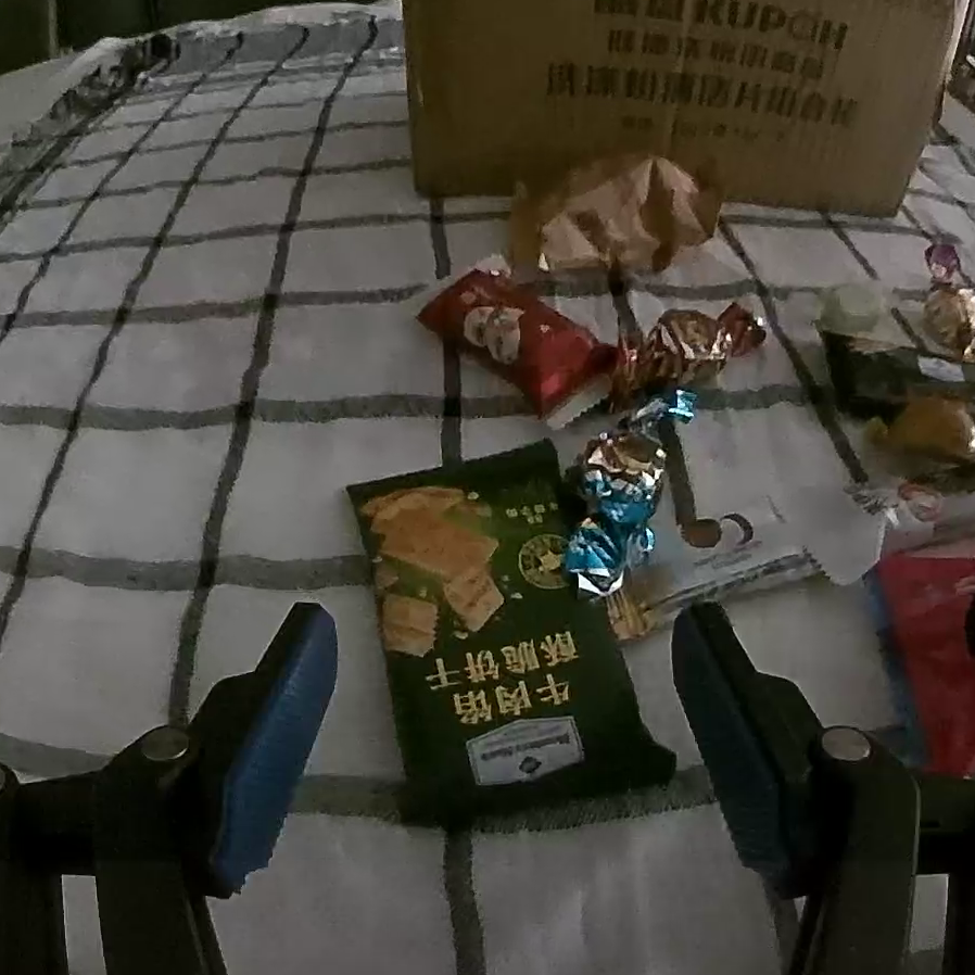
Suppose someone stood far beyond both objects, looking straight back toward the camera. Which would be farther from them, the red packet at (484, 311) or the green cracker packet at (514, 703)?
the green cracker packet

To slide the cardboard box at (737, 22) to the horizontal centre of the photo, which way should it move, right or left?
left

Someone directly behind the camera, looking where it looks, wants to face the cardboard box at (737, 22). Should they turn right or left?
right

